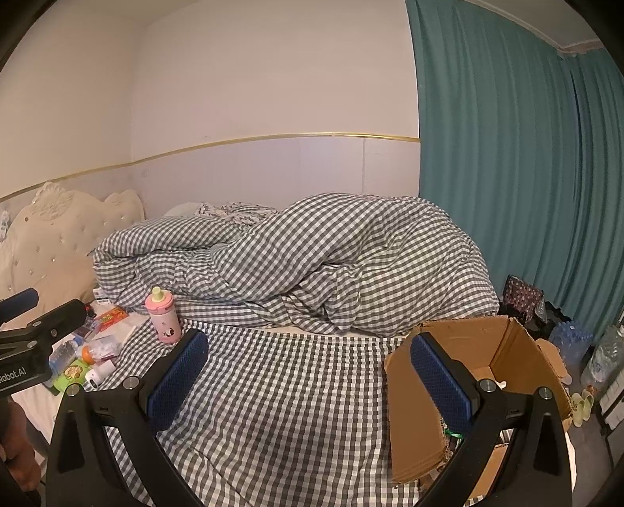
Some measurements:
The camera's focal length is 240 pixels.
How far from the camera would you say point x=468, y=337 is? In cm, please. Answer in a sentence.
It's roughly 39.9 cm from the lens.
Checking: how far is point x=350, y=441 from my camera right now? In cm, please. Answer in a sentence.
The depth is 32.7 cm.
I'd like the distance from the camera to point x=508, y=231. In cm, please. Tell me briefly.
134.3 cm.
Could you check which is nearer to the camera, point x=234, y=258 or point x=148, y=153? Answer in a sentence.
That would be point x=234, y=258.
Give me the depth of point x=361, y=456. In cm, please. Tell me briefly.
29.7 cm.
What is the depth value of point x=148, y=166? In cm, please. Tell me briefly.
Roughly 144.5 cm.
